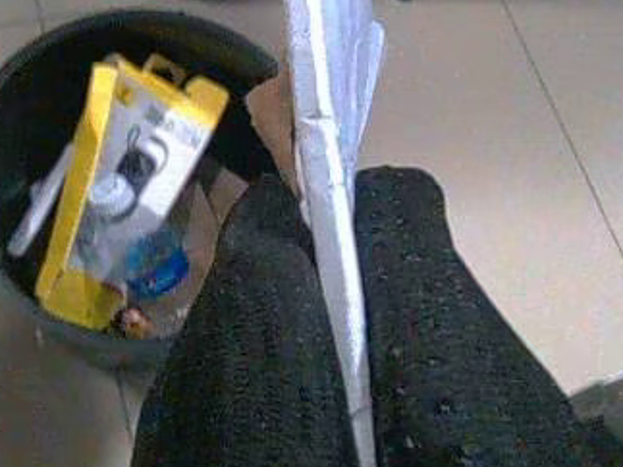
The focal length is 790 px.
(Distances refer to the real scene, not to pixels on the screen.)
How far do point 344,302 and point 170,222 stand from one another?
60.2 cm

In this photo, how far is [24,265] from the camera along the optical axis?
598mm

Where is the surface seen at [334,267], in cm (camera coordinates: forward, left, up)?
(7.3, -0.2, -0.3)

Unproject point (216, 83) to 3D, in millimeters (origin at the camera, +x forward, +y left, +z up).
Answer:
(634, 78, 122)

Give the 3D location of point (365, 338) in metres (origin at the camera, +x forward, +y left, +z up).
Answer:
(0.071, -0.005, -0.009)

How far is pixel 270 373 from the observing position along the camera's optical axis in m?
0.07

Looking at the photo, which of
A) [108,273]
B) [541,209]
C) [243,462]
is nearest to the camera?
[243,462]

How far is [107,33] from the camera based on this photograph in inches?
22.84

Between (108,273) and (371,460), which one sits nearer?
(371,460)

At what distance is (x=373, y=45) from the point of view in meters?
0.09

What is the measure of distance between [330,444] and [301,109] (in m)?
0.03

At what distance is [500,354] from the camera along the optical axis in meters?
0.07

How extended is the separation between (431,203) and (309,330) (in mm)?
21

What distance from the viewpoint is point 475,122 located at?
93.9cm

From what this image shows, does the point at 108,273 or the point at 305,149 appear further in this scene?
the point at 108,273

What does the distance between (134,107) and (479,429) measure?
0.57m

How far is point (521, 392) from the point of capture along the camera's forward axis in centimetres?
6.4

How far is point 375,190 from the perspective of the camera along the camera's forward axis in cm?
8.3

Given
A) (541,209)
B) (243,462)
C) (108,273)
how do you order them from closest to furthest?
(243,462) < (108,273) < (541,209)

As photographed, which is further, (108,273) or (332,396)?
(108,273)

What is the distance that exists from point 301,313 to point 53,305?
1.806ft

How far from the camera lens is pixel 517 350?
6.8 cm

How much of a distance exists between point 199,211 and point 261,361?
1.979 feet
